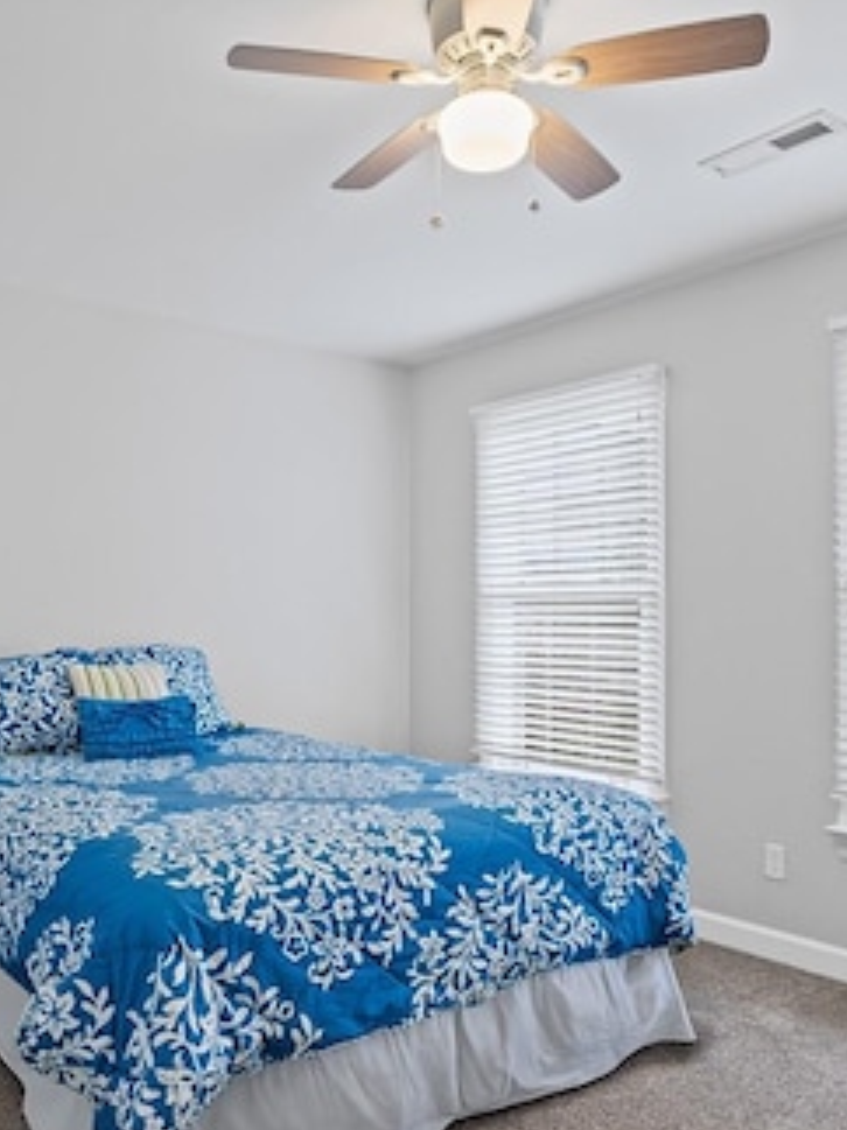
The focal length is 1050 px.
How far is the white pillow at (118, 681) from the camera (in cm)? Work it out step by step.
Edge pixels: (69, 682), (168, 680)
True span ≈ 37.9 cm
Apparent span = √((168 - 69)² + (682 - 680)²) = 99 px
Distance = focal length × true span / apparent span = 1050 × 37.9 / 99 = 402.0 cm
